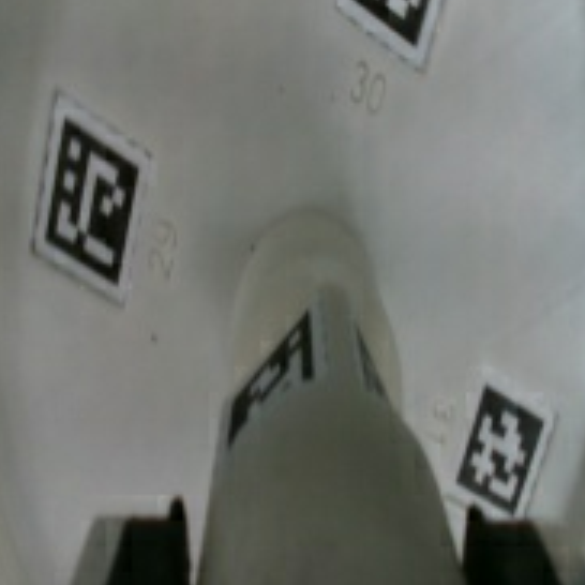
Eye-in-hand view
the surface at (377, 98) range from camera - 134 mm
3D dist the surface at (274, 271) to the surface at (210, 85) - 32 mm
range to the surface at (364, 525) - 63 mm
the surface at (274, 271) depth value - 130 mm
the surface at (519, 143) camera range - 137 mm
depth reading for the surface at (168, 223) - 138 mm
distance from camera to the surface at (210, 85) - 132 mm
